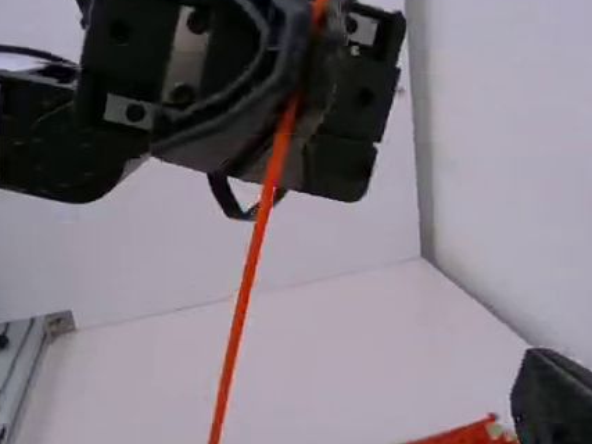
Measured from the camera, the point at (412,57) is 0.892 m away.
Measured from the camera, the point at (117,33) is 0.162 m away.
Measured from the camera, the point at (578,172) is 0.633 m away.
Measured from the camera, the point at (61,131) is 0.237 m away.
Measured from the camera, the point at (164,375) is 0.747 m away.
Measured from the camera, the point at (100,72) is 0.164 m away.
The photo places the point at (254,358) at a depth of 0.767 m.
